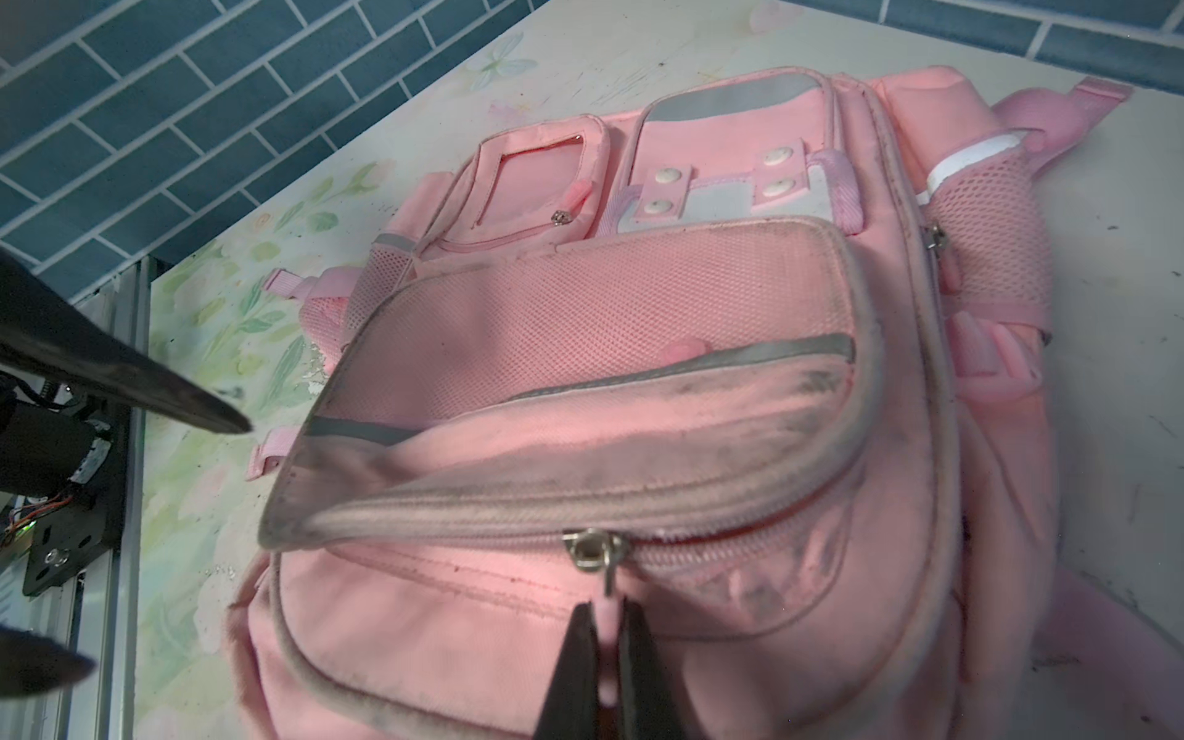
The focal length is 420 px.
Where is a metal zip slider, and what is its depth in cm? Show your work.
Location: (592, 550)
Opposite edges: (565, 547), (617, 567)
Apparent span = sqrt((617 - 565)^2 + (567 - 547)^2) = 56 px
Physical span: about 1.2 cm
Depth = focal length * physical span / apparent span = 420 * 1.2 / 56 = 9.0 cm
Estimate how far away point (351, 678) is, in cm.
10.4
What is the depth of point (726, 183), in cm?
20.3
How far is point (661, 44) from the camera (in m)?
0.438
